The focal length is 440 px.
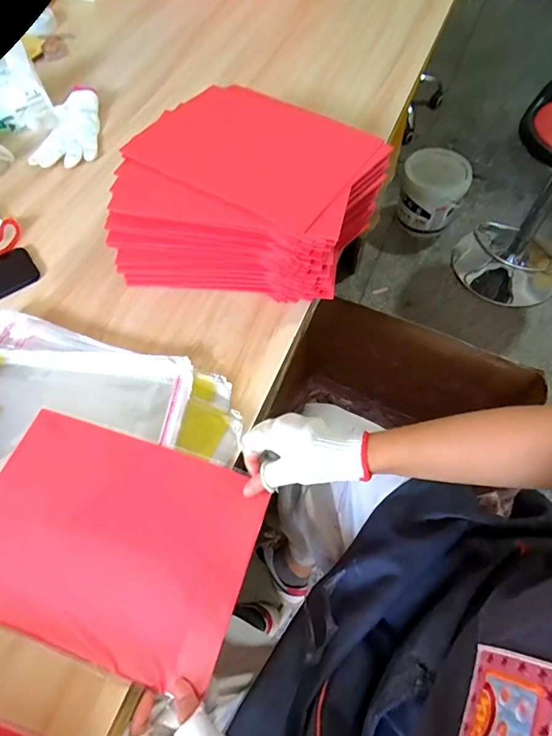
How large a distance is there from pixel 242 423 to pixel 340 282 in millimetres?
1199

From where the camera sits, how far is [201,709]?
1.208 ft

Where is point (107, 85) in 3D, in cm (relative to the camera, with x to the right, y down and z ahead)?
(-33.6, -56.4, 87.1)

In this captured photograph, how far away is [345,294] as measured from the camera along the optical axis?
1.618 meters

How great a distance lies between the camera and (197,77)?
2.840ft

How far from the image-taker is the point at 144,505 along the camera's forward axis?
0.478m

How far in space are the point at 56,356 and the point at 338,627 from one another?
45.4 cm

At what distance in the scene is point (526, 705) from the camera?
23.9 cm

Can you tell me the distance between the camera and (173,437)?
49.9cm

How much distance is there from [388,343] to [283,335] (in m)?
0.504

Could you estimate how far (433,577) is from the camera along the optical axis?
463mm

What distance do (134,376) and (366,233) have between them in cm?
136.2

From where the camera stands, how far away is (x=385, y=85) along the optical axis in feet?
2.863

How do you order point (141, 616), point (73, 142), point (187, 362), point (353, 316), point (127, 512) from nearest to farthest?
point (141, 616)
point (127, 512)
point (187, 362)
point (73, 142)
point (353, 316)

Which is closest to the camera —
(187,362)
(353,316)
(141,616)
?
(141,616)

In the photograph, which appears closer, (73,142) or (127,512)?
(127,512)

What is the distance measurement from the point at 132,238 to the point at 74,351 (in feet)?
0.547

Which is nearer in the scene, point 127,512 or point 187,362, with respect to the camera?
point 127,512

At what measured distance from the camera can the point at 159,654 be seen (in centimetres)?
40.9

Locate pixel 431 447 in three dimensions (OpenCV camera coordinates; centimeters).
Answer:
(15.3, 7.8, 42.7)

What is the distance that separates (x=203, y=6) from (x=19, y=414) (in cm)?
109.3

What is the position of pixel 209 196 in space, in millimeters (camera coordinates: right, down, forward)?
(-81, -211, 536)
